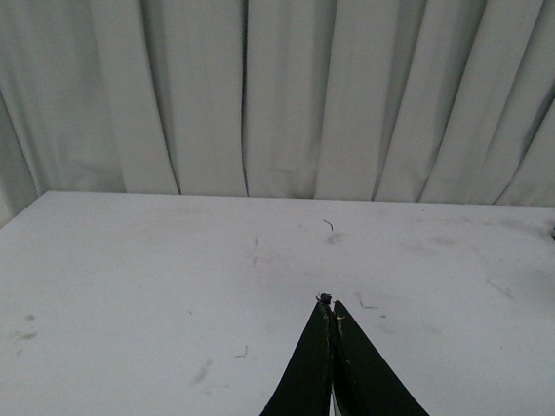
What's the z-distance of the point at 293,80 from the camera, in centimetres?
Approximately 58.0 centimetres.

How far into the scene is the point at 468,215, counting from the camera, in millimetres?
Estimated at 669 millimetres.

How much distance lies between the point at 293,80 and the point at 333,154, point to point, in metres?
I'd say 0.136 metres.

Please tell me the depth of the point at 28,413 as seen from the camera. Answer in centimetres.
About 34.9 centimetres from the camera.

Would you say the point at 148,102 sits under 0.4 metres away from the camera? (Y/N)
N

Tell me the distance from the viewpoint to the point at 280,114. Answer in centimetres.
I'd estimate 61.1 centimetres.

